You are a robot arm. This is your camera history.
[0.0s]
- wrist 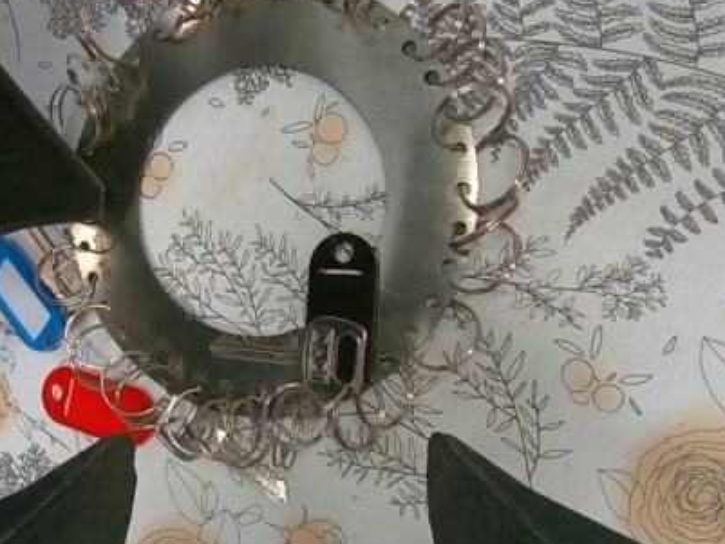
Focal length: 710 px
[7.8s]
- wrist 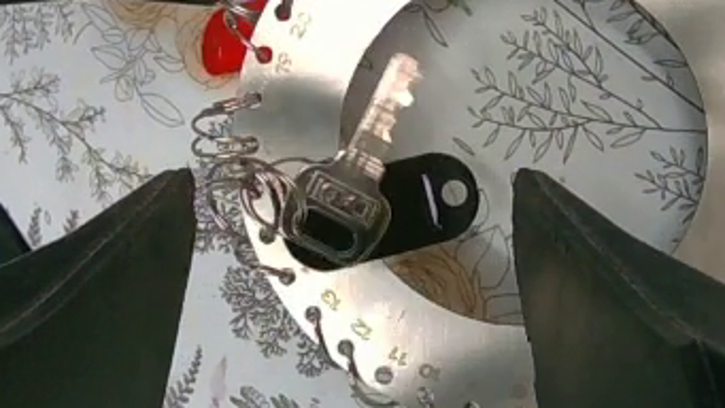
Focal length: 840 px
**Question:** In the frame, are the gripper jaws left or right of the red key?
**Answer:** Right

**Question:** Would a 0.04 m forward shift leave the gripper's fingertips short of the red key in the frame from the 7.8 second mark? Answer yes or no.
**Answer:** Yes

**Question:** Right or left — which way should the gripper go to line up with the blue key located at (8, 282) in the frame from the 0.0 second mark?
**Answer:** Left

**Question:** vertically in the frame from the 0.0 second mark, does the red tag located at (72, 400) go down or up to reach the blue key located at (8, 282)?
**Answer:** Up

